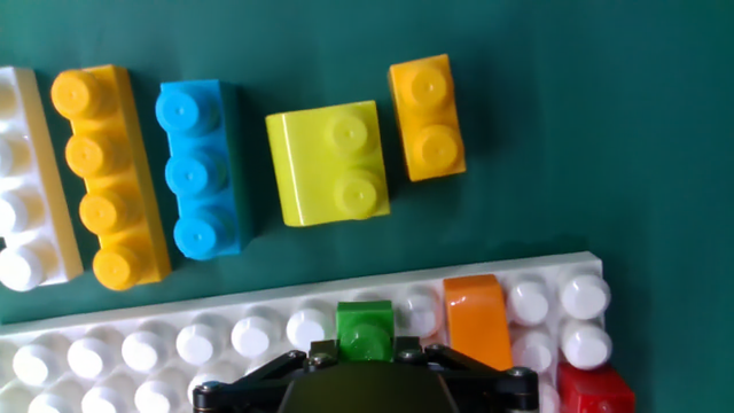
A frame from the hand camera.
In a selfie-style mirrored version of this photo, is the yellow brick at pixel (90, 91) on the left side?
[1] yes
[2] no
2

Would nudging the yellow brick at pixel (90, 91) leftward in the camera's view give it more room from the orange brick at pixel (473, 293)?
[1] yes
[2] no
1

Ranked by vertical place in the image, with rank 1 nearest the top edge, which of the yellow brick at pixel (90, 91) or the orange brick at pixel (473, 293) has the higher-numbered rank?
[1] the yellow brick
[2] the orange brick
2

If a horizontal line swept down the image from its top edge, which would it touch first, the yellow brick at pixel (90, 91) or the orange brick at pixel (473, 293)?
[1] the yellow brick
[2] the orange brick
1

